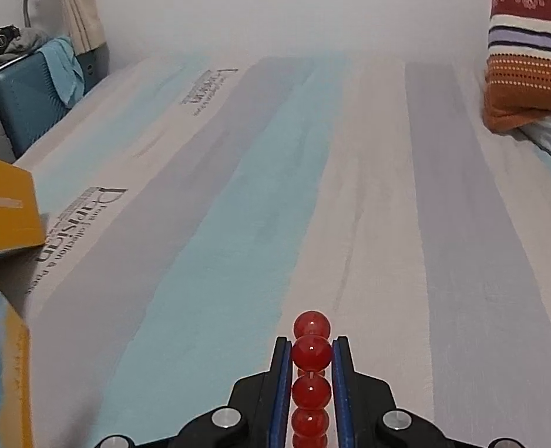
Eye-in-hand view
Q: distance camera pixel x=285, y=191
Report lengths in centimeters.
A: around 54.2 centimeters
Q: Depth reading at pixel x=359, y=351, in centimeters?
A: around 31.2 centimeters
Q: is pixel x=160, y=330 more distant from the lens than pixel x=277, y=154
Answer yes or no.
A: no
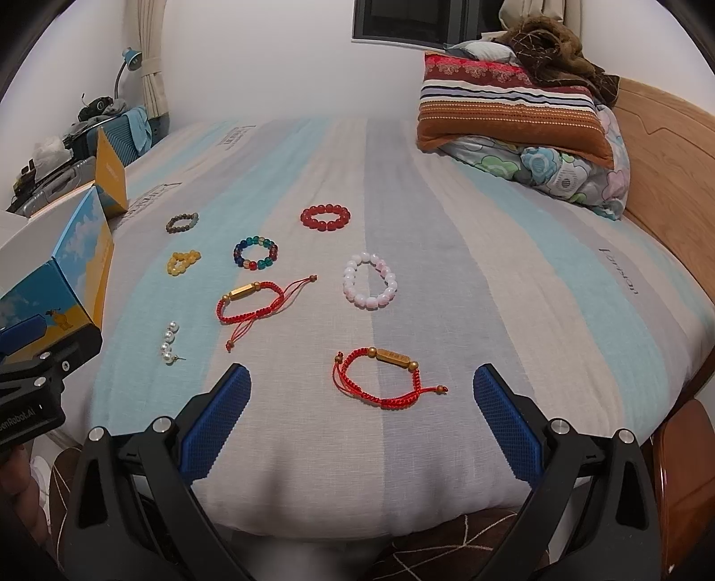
Q: distance camera pixel x=338, y=157
Report lengths in centimeters.
A: around 71.0 centimeters
Q: Depth reading at pixel x=396, y=302, in centimeters?
A: around 28.6 centimeters
Q: is pixel x=223, y=246 more distant from the lens than pixel x=381, y=486
Answer yes or no.
A: yes
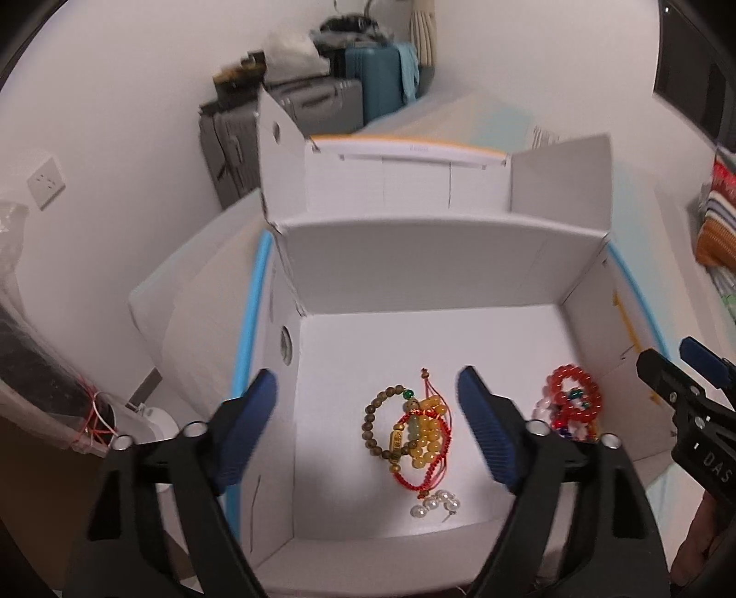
Q: distance camera pixel x=261, y=284
Report lengths in centimeters.
A: around 17.2 centimeters
Q: Depth reading at pixel x=278, y=538, in centimeters?
A: around 13.8 centimeters
Q: is pixel x=294, y=322 more distant from the lens than pixel x=217, y=420
Answer yes or no.
A: yes
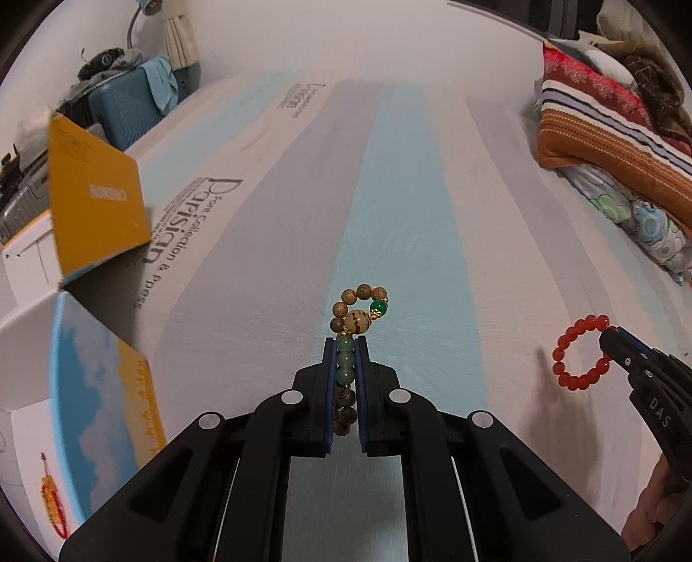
Q: distance camera pixel x=482, y=316
Report lengths in centimeters.
A: around 24.3 centimeters
Q: Depth reading at pixel x=217, y=79, in centimeters?
A: around 77.1 centimeters
Q: is pixel x=469, y=476 more distant from the lens than pixel x=557, y=317
Answer yes or no.
A: no
